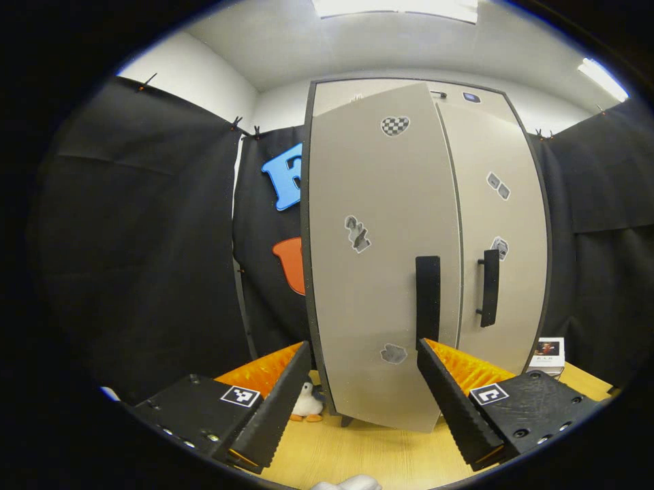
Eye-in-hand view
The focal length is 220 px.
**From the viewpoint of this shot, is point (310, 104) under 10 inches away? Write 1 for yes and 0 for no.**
0

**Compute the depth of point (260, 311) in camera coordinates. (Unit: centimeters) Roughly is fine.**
approximately 112 centimeters

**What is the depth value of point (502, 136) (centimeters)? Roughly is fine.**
approximately 27 centimeters

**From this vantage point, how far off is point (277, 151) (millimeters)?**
approximately 1093 millimeters

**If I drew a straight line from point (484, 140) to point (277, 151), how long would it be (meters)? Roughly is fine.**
approximately 1.06 meters

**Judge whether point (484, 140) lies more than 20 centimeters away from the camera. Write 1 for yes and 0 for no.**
1

